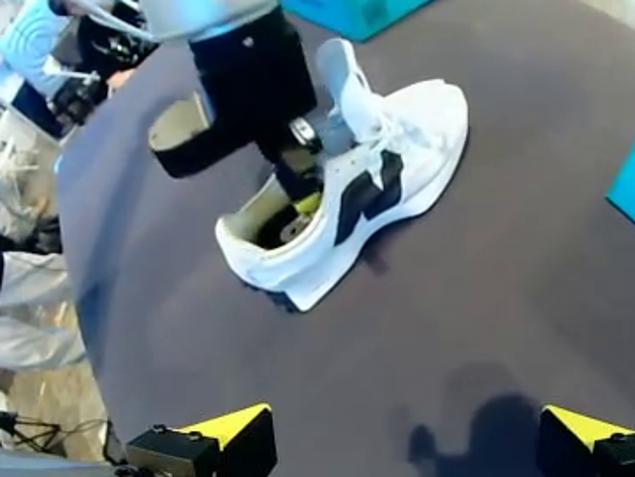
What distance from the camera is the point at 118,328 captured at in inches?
19.11

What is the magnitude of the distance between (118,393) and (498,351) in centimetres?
49.4

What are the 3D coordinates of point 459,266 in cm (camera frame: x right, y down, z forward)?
(13.3, 2.6, 32.7)

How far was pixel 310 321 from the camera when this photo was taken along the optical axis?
0.367m

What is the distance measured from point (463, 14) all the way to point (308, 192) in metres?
0.415

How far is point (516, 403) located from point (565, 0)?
0.618m

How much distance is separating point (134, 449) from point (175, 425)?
0.383m

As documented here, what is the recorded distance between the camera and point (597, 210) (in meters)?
0.290

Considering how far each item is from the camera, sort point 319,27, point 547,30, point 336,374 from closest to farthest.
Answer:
point 336,374 < point 547,30 < point 319,27

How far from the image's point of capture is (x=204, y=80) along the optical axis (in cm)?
19.6

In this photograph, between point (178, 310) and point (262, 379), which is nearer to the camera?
point (262, 379)

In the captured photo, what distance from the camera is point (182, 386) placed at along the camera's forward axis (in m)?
0.402

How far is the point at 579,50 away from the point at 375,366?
494 millimetres

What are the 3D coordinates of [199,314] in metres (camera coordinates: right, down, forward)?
(-0.146, 0.086, 0.427)

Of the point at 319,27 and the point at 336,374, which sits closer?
the point at 336,374

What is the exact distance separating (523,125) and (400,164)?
0.546ft

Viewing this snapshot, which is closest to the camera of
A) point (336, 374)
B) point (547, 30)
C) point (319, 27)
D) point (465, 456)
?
point (465, 456)

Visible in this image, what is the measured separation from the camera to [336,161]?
11.47 inches

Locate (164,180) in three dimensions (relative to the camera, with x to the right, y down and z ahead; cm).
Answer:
(-25.0, -9.6, 55.9)

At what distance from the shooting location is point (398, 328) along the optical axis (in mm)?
328

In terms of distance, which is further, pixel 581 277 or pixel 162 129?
pixel 581 277

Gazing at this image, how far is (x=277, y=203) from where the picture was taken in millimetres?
357

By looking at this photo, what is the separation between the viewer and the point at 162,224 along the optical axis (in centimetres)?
51.8
